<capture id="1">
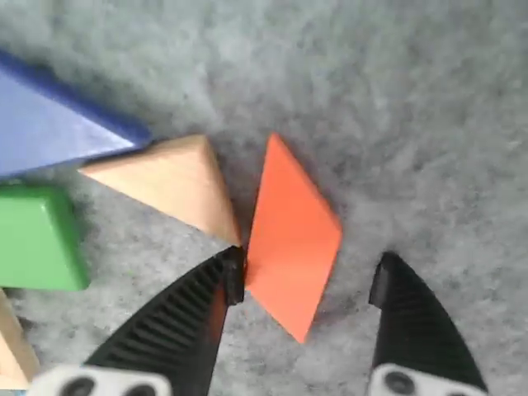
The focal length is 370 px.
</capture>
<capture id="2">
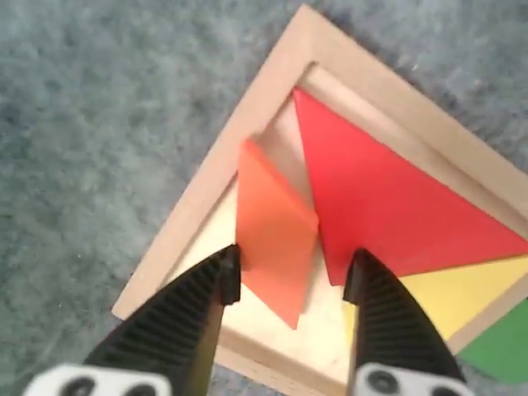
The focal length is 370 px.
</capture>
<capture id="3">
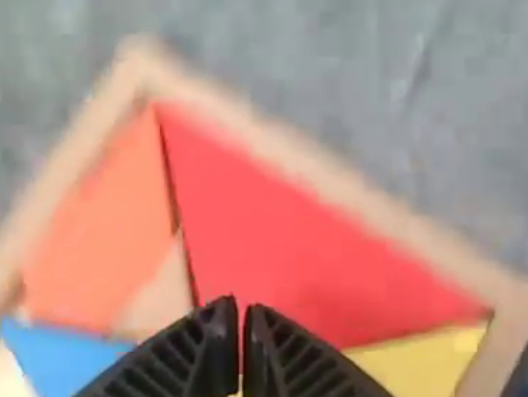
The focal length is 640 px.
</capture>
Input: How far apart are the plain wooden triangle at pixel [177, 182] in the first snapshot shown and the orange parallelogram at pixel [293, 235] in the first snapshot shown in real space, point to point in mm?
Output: 35 mm.
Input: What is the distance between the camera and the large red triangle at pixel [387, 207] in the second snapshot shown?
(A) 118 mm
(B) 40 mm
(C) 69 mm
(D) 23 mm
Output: (A) 118 mm
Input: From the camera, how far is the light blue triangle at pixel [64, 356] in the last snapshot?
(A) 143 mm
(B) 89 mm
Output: (A) 143 mm
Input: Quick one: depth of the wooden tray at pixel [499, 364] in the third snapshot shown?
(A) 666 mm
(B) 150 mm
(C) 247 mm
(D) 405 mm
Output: (B) 150 mm
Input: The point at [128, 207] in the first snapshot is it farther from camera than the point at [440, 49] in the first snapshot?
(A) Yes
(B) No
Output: (A) Yes
